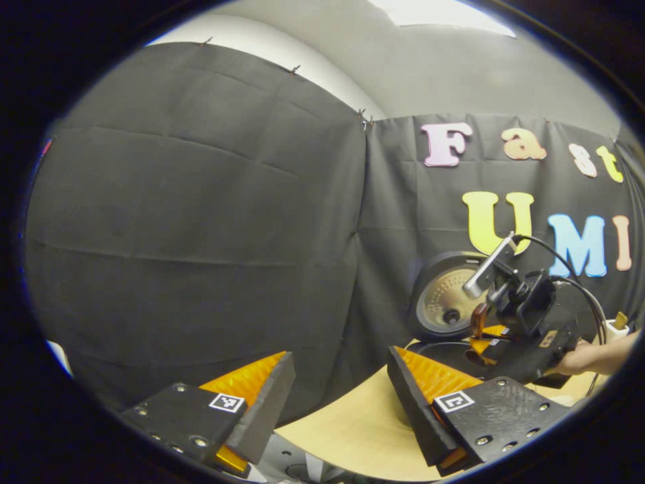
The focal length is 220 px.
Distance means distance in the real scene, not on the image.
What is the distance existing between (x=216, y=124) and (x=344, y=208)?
0.757m

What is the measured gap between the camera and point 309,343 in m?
0.867

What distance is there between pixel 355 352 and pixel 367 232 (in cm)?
76.8

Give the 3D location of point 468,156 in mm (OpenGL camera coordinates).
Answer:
(777, 531, -878)

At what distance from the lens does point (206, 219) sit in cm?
61.3

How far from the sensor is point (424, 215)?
965 mm

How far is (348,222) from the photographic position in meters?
1.098

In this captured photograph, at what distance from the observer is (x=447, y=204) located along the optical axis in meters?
0.905

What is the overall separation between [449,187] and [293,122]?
0.855 m

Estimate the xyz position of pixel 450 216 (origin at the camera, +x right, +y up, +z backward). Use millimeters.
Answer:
(605, 143, -884)

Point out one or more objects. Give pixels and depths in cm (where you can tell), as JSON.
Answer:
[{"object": "cooker", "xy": [449, 296], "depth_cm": 47.0}, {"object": "table", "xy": [355, 423]}]

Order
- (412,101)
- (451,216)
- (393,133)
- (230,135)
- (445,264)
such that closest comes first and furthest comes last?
1. (445,264)
2. (230,135)
3. (451,216)
4. (393,133)
5. (412,101)

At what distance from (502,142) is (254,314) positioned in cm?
154.9

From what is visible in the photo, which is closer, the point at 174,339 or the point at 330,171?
the point at 174,339

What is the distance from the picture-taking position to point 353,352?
1.050 meters

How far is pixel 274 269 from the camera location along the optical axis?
79.2 centimetres

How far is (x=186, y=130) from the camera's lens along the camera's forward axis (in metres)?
0.524

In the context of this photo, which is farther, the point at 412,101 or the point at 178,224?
the point at 412,101
